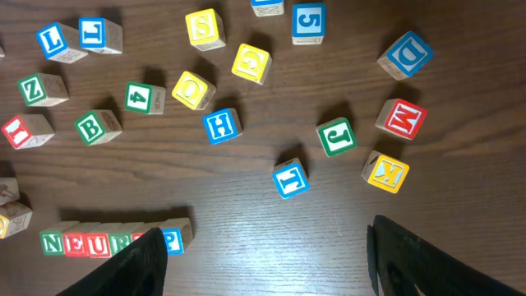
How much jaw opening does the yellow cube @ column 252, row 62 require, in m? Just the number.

0.034

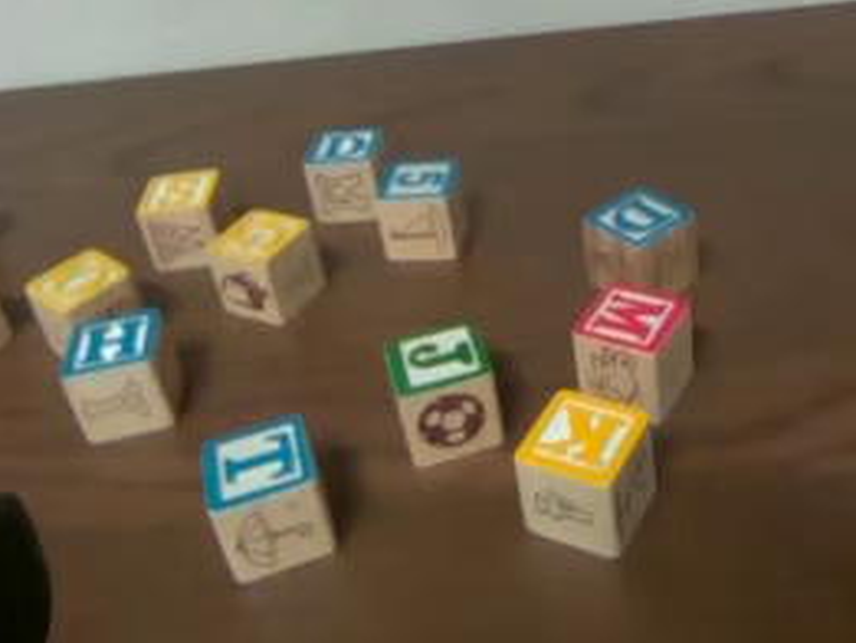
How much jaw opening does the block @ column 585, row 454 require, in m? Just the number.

0.043

